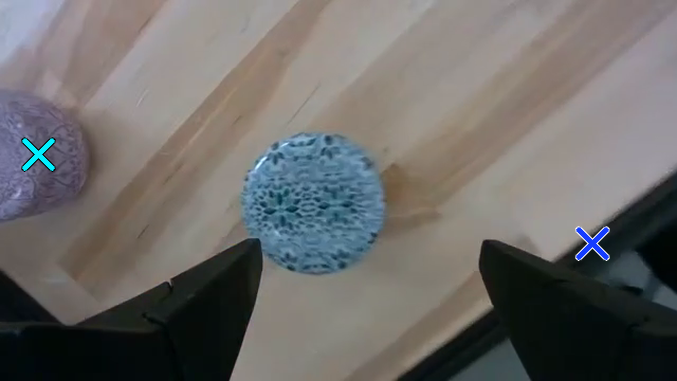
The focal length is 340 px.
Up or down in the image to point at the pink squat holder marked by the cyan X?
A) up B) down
A
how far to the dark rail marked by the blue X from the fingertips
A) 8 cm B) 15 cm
B
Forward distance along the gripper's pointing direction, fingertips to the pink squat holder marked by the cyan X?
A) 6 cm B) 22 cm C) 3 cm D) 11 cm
A
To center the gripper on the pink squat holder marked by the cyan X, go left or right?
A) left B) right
A
